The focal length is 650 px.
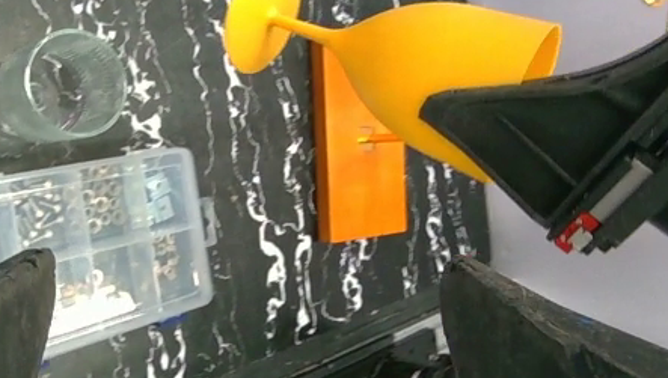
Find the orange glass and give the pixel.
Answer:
[413, 64]

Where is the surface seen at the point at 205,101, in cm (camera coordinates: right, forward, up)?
(-11.9, 59.0, 8.0)

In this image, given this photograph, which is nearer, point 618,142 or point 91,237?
point 618,142

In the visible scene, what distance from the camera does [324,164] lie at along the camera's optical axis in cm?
67.6

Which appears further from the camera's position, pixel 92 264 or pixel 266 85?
pixel 266 85

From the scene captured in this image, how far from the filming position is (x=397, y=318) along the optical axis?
30.90 inches

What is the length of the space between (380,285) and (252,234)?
0.199 meters

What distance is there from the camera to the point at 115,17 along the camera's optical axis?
524 mm

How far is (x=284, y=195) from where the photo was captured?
0.658 m

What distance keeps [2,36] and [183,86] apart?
160 millimetres

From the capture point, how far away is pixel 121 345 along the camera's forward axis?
533 mm

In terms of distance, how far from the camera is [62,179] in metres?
0.457

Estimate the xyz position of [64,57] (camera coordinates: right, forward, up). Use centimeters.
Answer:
(-20.0, 46.3, 9.7)

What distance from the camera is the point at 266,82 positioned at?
63.9 centimetres

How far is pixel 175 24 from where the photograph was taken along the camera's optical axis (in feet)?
1.857

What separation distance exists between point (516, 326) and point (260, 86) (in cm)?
54.7

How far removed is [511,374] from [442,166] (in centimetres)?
73.9

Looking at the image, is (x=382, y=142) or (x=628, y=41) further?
(x=628, y=41)
